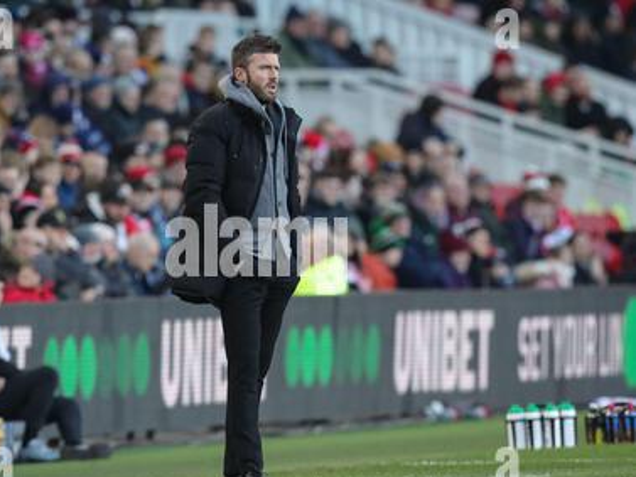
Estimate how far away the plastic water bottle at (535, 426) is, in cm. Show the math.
Edges: (532, 403), (535, 450)
Real size ≈ 31.9 cm
Size in the image = √((535 − 532)² + (450 − 403)²) = 47 px
Focal length ≈ 2440 px
Depth = focal length × real size ÷ size in the image = 2440 × 31.9 ÷ 47 = 1656.1 cm
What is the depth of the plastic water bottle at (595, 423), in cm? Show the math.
Edges: (594, 408), (594, 444)
Real size ≈ 25.1 cm
Size in the image = 444 − 408 = 36 px
Depth = focal length × real size ÷ size in the image = 2440 × 25.1 ÷ 36 = 1701.2 cm
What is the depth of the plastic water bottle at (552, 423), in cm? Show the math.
Edges: (550, 403), (553, 448)
Real size ≈ 31.1 cm
Size in the image = √((553 − 550)² + (448 − 403)²) = 45 px
Depth = focal length × real size ÷ size in the image = 2440 × 31.1 ÷ 45 = 1686.3 cm
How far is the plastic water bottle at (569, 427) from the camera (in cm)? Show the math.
Edges: (567, 401), (570, 448)
Real size ≈ 32.1 cm
Size in the image = √((570 − 567)² + (448 − 401)²) = 47 px
Depth = focal length × real size ÷ size in the image = 2440 × 32.1 ÷ 47 = 1666.5 cm
